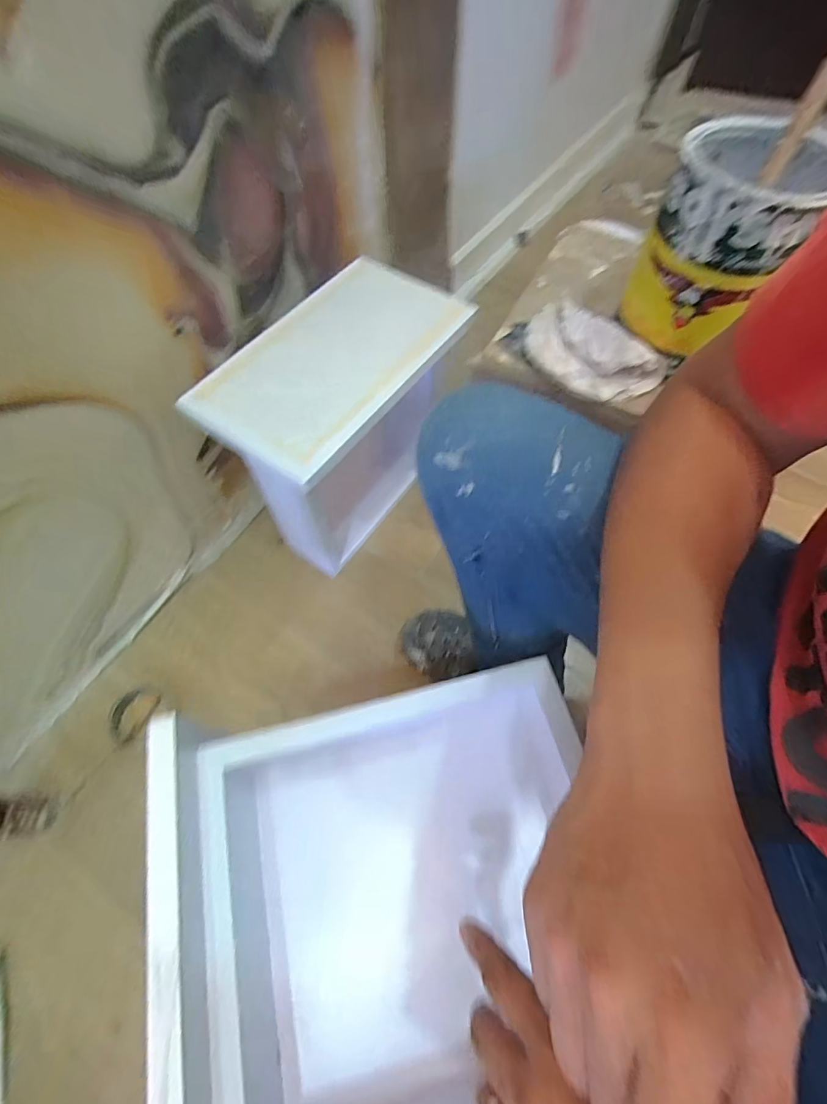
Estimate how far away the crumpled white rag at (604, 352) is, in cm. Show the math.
Endpoints: (534, 315), (646, 395)
Real span ≈ 17.4 cm
Span in pixels = sqrt((646 - 534)^2 + (395 - 315)^2) = 138 px
Focal length ≈ 470 px
Depth = focal length * real span / span in pixels = 470 * 17.4 / 138 = 59.3 cm
